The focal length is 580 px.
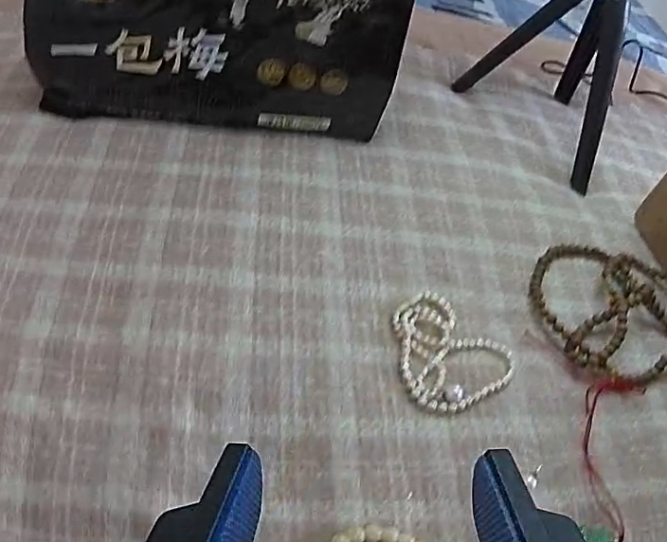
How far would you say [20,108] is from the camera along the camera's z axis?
34.7cm

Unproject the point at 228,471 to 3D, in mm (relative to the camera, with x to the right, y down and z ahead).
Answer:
(-20, 38, 105)

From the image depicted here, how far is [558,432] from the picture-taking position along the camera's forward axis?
0.28 m

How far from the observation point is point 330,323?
0.29 m

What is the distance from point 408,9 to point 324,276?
169mm

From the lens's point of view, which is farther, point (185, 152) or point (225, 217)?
point (185, 152)

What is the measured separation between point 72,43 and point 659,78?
64.5cm

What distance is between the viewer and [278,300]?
29.3 centimetres

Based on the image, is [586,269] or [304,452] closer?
[304,452]

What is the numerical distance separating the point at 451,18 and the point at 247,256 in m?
0.39

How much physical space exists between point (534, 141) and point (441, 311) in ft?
0.69

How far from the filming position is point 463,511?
241 millimetres

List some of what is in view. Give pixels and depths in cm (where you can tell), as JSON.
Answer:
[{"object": "black snack bag", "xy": [220, 29], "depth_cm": 33.1}, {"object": "long brown bead string", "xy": [618, 309]}, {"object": "white pearl necklace", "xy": [447, 361]}]

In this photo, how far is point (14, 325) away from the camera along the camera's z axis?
9.89 inches

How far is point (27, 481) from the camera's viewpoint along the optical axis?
0.683ft

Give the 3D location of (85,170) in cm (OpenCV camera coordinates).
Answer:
(-14.7, -6.2, 32.3)

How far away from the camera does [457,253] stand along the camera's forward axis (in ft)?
1.12
